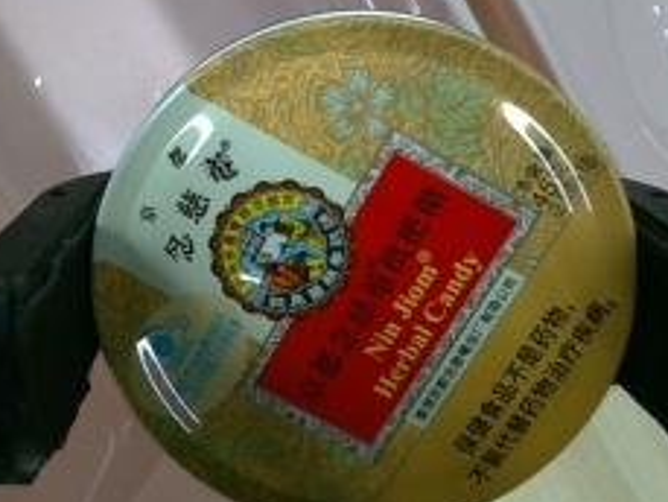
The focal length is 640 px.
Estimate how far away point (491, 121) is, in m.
0.067
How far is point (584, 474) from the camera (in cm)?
25.1
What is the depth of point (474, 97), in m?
0.067
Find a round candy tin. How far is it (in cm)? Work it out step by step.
Position in the image: (366, 243)
Edge pixels: (97, 265), (631, 265)
Span in pixels = 631 - 97 = 534 px
Physical span ~ 6.0 cm
Distance from the camera = focal length * physical span / span in pixels = 640 * 6.0 / 534 = 7.2 cm
